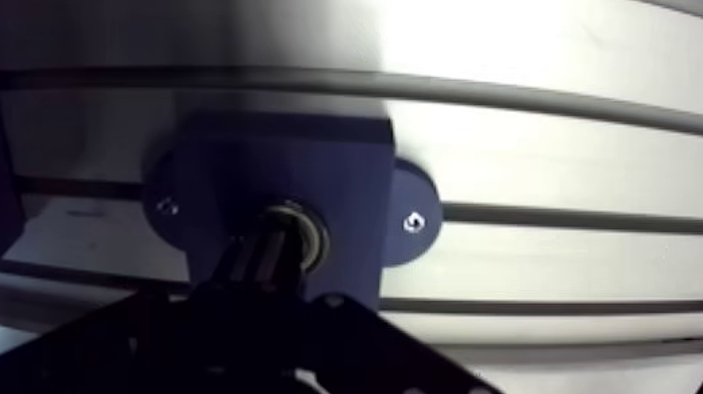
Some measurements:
the spot at pixel x=38, y=112 z-depth - 18.7 centimetres
nearest pick (the spot at pixel x=190, y=182, the spot at pixel x=584, y=386) - the spot at pixel x=190, y=182
camera range to the spot at pixel x=633, y=185 - 19.8 centimetres
lens-to-spot at pixel x=649, y=141 distance - 18.8 centimetres
sensor-to-spot at pixel x=673, y=251 distance - 21.4 centimetres
the spot at pixel x=424, y=127 depth from viewpoint - 18.9 centimetres
distance from the spot at pixel x=649, y=141 to the spot at pixel x=584, y=386 - 13.5 centimetres
